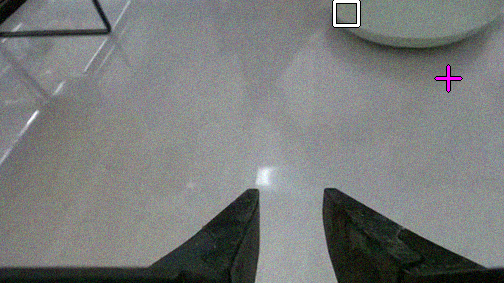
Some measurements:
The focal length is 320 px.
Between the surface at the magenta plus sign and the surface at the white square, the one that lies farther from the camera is the surface at the white square.
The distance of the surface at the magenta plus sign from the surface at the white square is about 0.161 meters.
